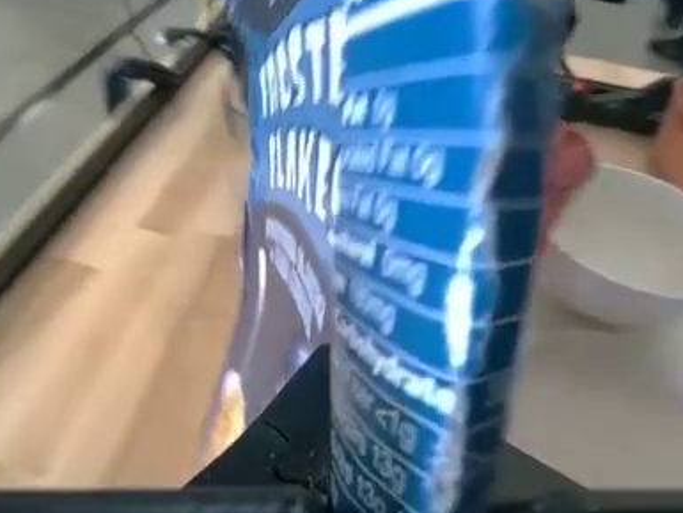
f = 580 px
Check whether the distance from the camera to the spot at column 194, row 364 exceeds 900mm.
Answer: no
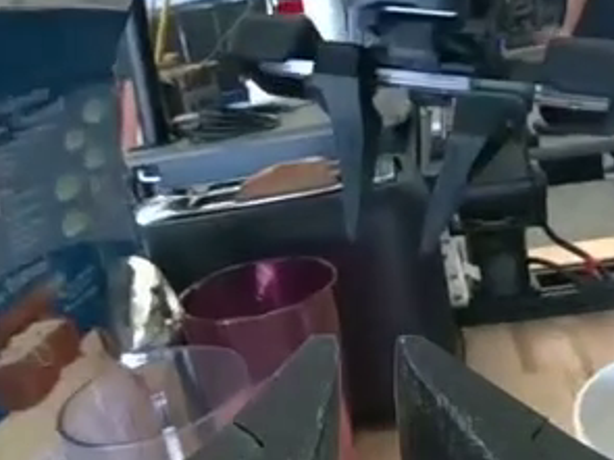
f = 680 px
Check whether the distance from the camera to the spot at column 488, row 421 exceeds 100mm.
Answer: no
